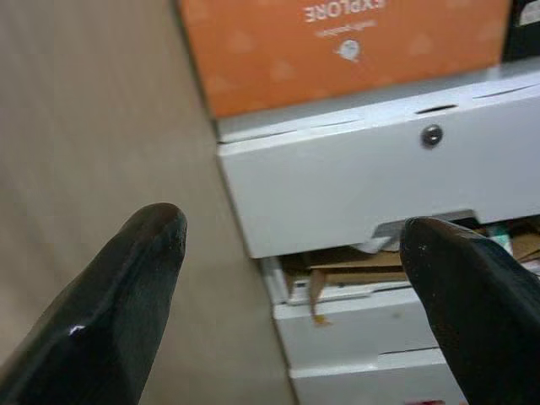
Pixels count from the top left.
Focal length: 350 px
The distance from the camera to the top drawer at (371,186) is 0.39 m.
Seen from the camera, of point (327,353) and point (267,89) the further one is point (327,353).
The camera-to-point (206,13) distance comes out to 0.30 m.
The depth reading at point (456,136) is 0.35 m.
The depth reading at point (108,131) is 0.19 m.
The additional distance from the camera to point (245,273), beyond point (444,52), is 0.12 m.
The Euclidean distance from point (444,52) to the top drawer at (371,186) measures 0.15 m.
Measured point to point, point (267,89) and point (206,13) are 0.09 m apart.
